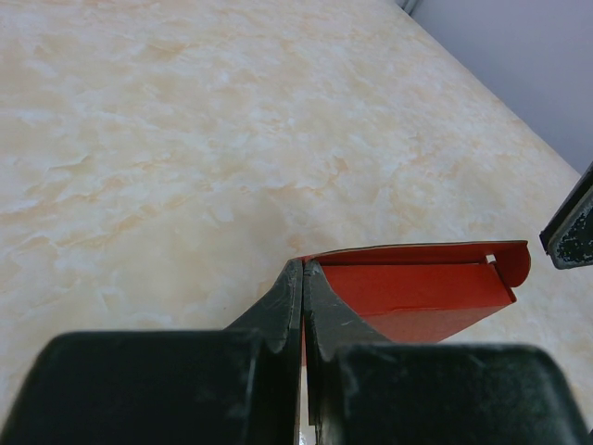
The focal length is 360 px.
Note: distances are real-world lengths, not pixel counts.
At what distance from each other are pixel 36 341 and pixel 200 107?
0.223 meters

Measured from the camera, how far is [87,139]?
25.7 centimetres

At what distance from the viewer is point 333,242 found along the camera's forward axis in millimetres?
282

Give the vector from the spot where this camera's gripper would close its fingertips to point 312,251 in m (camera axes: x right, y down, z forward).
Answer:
(0.008, 0.002, 0.119)

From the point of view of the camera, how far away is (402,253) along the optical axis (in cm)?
17.3

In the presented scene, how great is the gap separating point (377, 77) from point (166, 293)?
16.26 inches

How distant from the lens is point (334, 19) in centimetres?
56.6

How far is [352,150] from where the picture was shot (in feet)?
1.200

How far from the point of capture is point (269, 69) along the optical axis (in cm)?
40.3

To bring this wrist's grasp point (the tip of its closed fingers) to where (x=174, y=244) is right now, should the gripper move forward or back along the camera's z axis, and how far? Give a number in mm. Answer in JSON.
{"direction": "forward", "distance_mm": 83}

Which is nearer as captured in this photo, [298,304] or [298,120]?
[298,304]

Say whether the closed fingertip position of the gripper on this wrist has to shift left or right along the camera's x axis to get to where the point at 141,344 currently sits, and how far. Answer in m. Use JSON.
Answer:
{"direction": "left", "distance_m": 0.016}

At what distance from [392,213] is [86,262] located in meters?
0.241

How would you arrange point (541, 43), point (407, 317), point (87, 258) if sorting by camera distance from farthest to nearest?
point (541, 43), point (87, 258), point (407, 317)

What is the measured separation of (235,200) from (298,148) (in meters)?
0.095

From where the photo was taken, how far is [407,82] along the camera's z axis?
20.42 inches

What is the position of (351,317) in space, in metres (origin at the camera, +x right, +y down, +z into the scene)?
(0.012, 0.023, 0.088)

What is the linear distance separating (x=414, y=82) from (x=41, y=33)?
0.451 meters

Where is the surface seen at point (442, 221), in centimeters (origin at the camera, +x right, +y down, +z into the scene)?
(13.6, -0.2, 34.8)

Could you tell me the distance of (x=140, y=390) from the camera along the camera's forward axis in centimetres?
3.1

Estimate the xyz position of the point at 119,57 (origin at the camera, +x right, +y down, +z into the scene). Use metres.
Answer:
(-0.164, -0.149, 0.323)

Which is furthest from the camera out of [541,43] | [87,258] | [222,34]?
[541,43]

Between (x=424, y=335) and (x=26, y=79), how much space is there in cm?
33.0

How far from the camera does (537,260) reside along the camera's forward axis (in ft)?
1.203

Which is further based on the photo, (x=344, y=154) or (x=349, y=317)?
(x=344, y=154)

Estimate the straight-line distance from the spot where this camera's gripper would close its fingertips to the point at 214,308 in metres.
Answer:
0.091

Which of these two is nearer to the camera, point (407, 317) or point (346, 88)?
point (407, 317)
